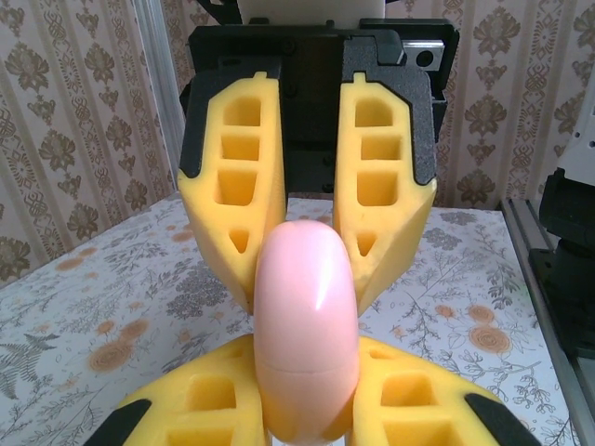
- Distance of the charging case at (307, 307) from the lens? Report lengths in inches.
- About 2.4 in.
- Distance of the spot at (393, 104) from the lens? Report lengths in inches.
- About 4.0 in.
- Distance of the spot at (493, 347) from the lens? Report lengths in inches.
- About 14.2 in.
